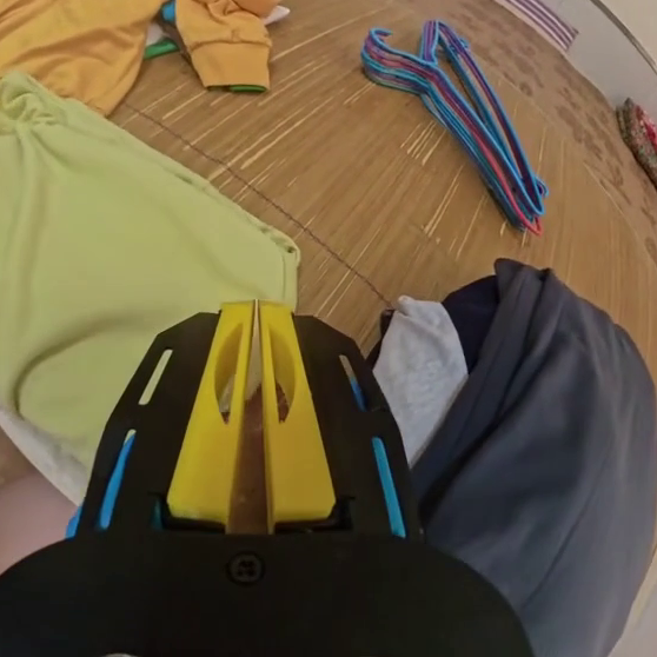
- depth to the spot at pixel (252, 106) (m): 0.333
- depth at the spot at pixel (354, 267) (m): 0.324
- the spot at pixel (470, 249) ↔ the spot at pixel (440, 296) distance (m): 0.090
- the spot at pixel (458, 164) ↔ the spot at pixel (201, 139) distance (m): 0.351
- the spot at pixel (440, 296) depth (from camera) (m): 0.356
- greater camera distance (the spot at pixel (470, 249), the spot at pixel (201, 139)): spot at pixel (470, 249)
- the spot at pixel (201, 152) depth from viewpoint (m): 0.295
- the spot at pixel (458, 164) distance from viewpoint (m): 0.432
